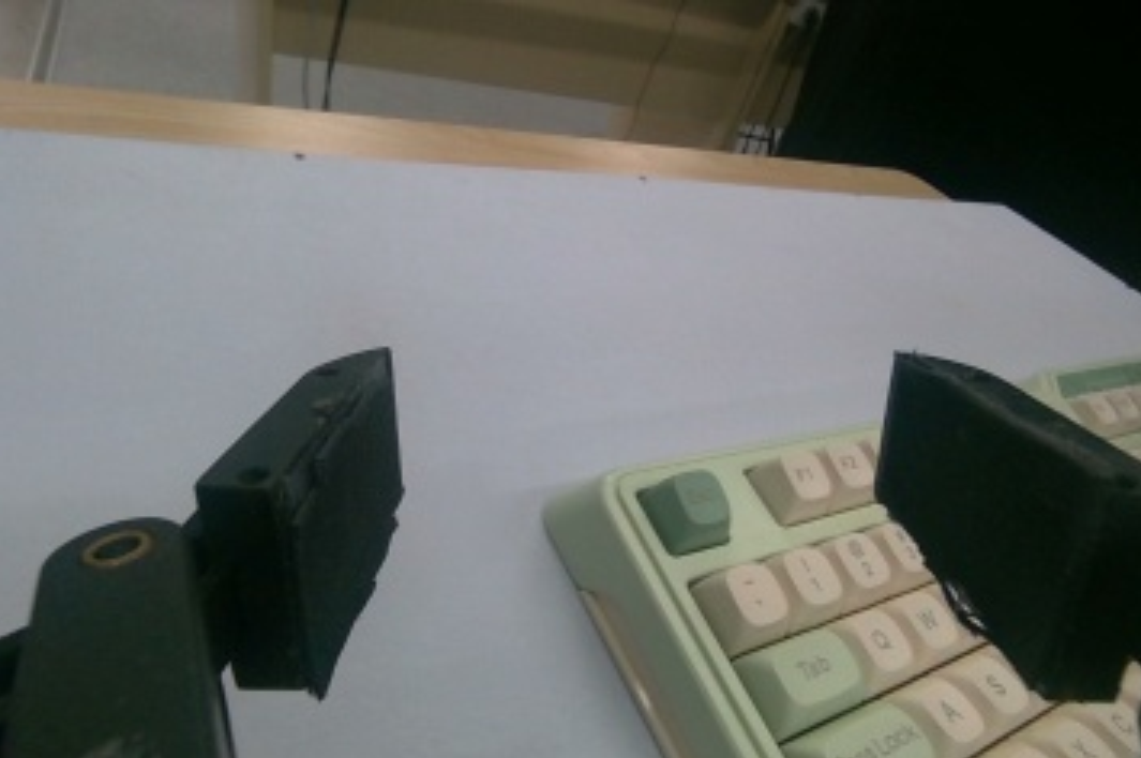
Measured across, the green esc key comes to 19 millimetres.
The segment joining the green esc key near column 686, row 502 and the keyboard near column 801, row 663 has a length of 43 millimetres.
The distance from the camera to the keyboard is 151 millimetres.
